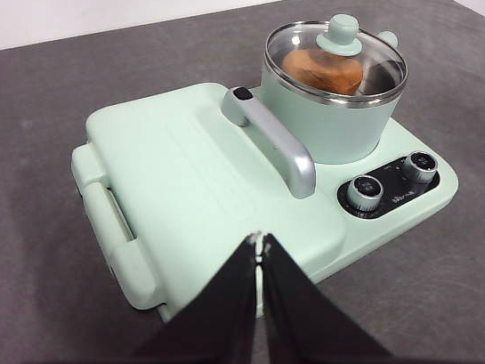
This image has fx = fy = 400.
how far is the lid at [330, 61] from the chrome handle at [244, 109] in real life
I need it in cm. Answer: 11.9
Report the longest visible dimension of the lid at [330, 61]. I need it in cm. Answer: 15.5
